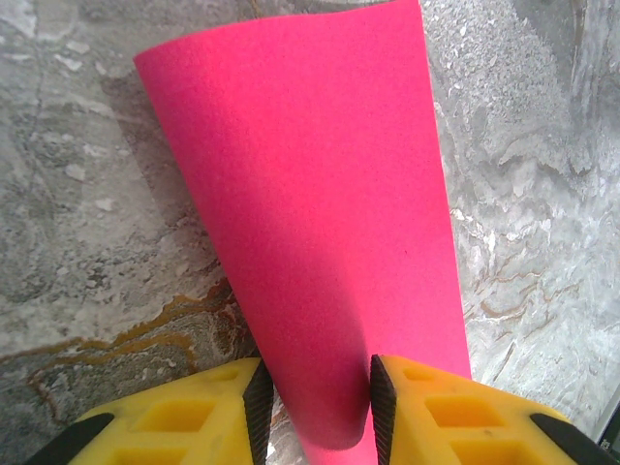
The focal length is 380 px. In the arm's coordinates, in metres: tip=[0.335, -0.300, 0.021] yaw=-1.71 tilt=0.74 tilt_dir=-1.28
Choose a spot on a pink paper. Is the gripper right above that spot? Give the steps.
Pink paper: pixel (297, 118)
Spot straight below the gripper: (320, 376)
Offset right in the picture ≈ -0.008 m
Offset up in the picture ≈ 0.059 m
Picture right, in the arm's axes = (cos(yaw), sin(yaw)) = (cos(-1.71), sin(-1.71)) = (-0.139, -0.990)
Picture up, in the arm's axes = (-sin(yaw), cos(yaw)) = (0.990, -0.139)
Move = offset right × picture right + offset up × picture up = -0.008 × (-0.139, -0.990) + 0.059 × (0.990, -0.139) = (0.060, 0.000) m
New position = tip + move = (0.335, -0.300) + (0.060, 0.000) = (0.395, -0.300) m
Length of the move = √(0.060² + 0.000²) = 0.060 m
Lined up (within 0.02 m)? 0.060 ≥ 0.02, so no
